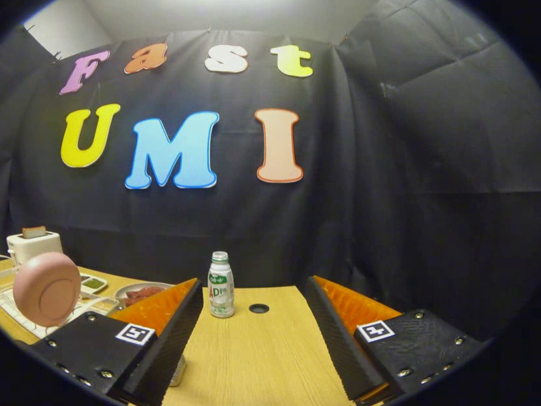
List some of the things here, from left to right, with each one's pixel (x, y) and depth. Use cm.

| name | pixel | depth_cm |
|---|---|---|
| orange letter | [152, 56] | 68.1 |
| blue letter | [190, 144] | 65.7 |
| white green bottle | [220, 279] | 42.6 |
| orange letter | [279, 165] | 68.9 |
| yellow letter | [288, 57] | 76.7 |

